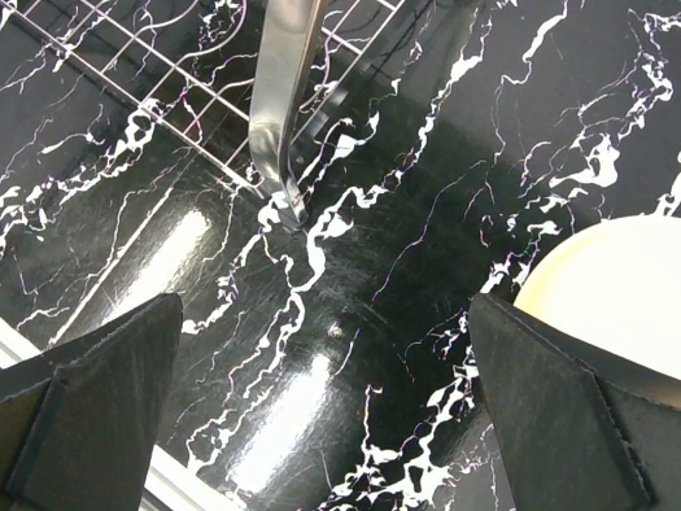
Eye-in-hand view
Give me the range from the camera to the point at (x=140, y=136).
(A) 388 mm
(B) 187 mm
A
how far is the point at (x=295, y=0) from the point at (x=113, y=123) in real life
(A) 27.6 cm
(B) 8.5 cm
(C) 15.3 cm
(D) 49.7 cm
A
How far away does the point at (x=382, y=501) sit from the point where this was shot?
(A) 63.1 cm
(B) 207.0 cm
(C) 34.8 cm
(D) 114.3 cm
C
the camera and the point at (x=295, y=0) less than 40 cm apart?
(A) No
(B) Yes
B
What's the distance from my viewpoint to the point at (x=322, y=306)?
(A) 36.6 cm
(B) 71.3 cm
A
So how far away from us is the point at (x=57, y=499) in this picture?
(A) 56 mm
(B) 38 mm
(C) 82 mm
C
